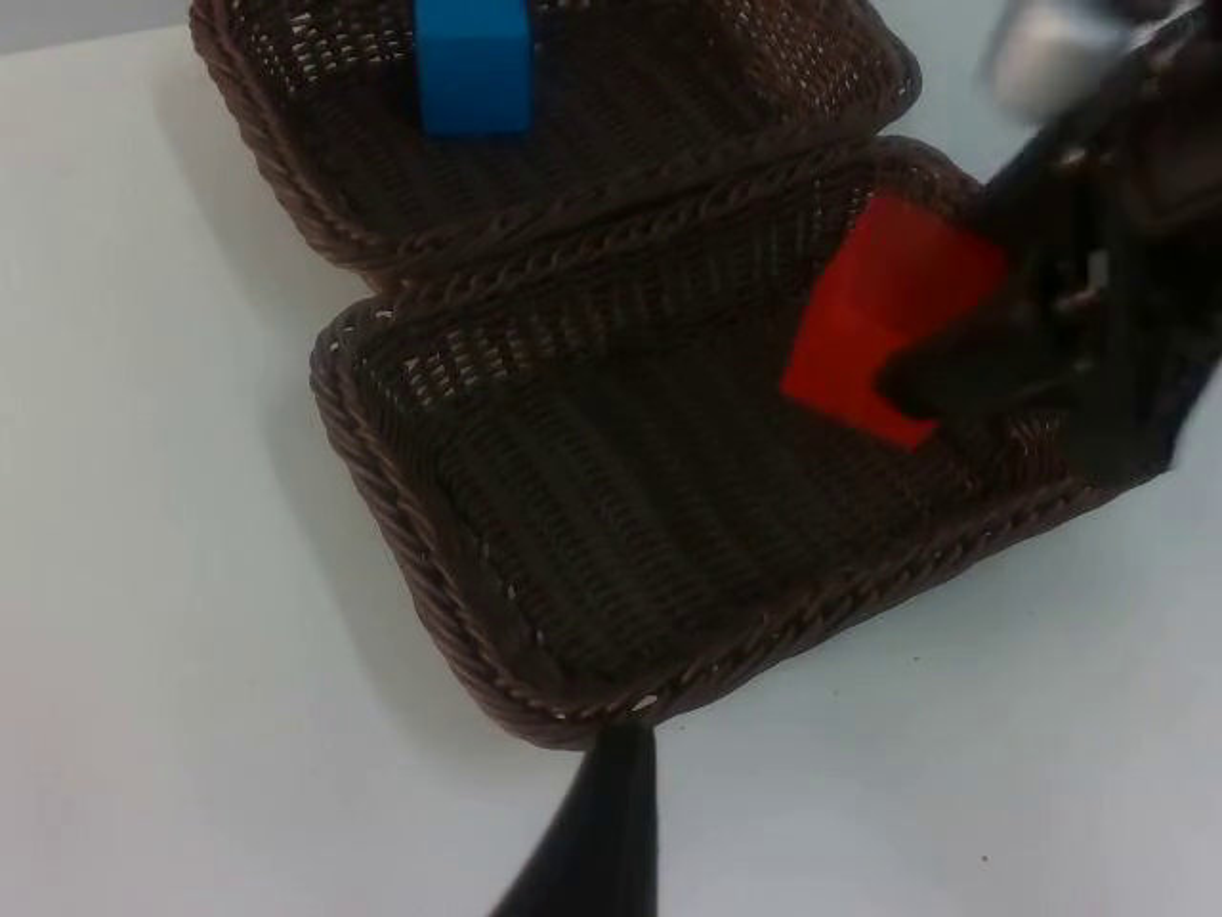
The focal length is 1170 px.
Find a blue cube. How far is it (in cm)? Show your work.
Location: (472, 42)
Edge pixels: (417, 67), (531, 67)
Size in pixels = 531 - 417 = 114 px
Real size ~ 5.1 cm
Depth = focal length * real size / size in pixels = 1170 * 5.1 / 114 = 52.3 cm
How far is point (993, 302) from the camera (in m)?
0.311
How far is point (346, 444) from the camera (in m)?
0.407
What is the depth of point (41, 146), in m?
0.552
